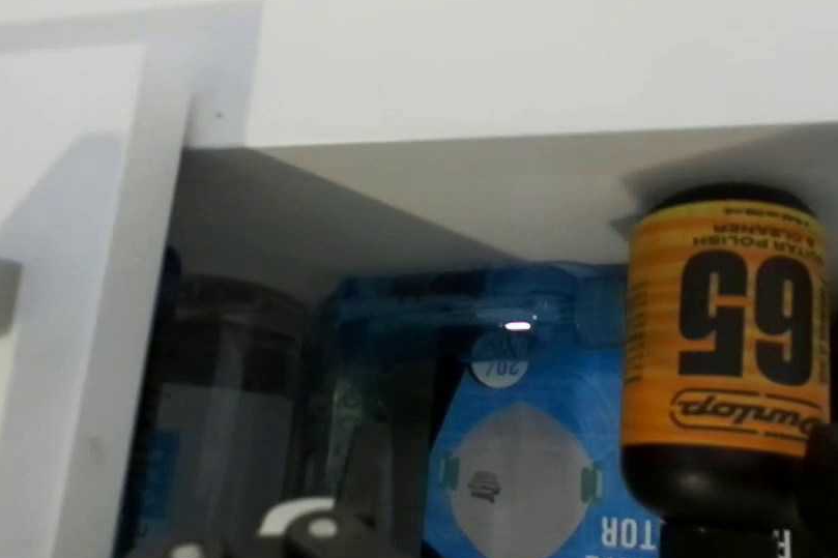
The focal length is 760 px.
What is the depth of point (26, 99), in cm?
17.4
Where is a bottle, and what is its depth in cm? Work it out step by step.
Pixel: (727, 356)
Endpoints: (624, 393), (828, 401)
Size in pixels = √((828 - 624)² + (401 - 393)²) = 204 px
Real size ≈ 4.4 cm
Distance from the camera = focal length · real size / size in pixels = 760 · 4.4 / 204 = 16.4 cm
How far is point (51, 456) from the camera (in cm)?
15.1
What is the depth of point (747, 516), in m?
0.167
